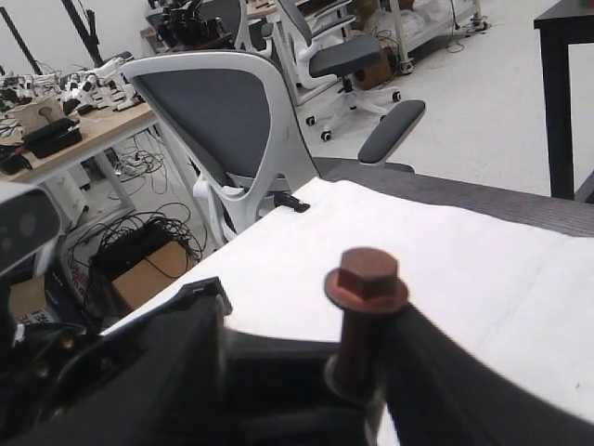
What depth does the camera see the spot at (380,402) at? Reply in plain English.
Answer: The range from the camera to the spot at (380,402) is 12 centimeters.
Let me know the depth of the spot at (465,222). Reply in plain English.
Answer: Looking through the camera, the spot at (465,222) is about 57 centimeters away.
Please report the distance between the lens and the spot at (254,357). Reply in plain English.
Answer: From where the picture was taken, the spot at (254,357) is about 14 centimeters away.
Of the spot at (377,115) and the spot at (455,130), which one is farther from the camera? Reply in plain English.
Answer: Comparing how far the spot at (455,130) and the spot at (377,115) are from the camera, the farther is the spot at (377,115).
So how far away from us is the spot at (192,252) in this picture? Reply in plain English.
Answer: The spot at (192,252) appears at a camera distance of 205 centimeters.
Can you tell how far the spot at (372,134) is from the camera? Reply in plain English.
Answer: The spot at (372,134) has a depth from the camera of 109 centimeters.
